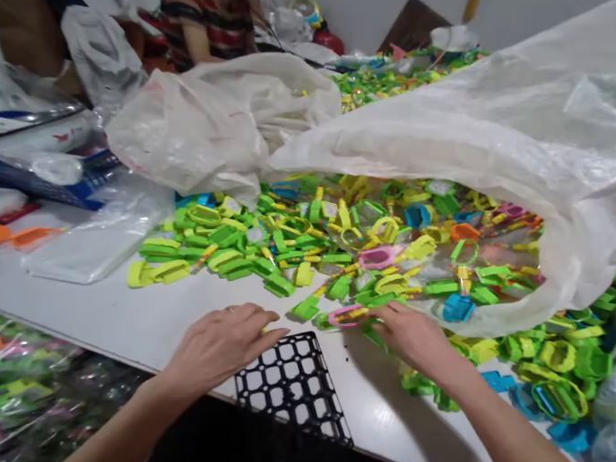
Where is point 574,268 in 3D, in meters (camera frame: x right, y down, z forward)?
(0.358, 0.064, 0.325)

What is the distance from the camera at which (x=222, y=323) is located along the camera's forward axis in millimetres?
292

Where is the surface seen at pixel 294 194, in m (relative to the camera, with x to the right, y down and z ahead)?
(-0.022, -0.100, 0.615)

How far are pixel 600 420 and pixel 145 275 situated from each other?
709mm

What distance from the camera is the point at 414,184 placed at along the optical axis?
52.4 cm

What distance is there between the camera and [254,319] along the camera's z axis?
29.6 cm

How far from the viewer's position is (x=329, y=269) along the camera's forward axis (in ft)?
1.674

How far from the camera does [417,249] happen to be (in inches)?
17.61

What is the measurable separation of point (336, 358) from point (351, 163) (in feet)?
1.338

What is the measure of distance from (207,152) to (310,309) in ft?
1.275

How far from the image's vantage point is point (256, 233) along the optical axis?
54.8cm

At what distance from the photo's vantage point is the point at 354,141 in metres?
0.492

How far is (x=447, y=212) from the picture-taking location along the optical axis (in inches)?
19.79

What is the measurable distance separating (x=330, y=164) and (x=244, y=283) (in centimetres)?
30.8

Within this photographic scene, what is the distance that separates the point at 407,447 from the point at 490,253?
378 millimetres

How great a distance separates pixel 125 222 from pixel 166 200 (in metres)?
0.097

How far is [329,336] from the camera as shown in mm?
403

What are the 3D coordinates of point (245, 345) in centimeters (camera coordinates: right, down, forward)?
(-6.1, 15.3, 27.8)
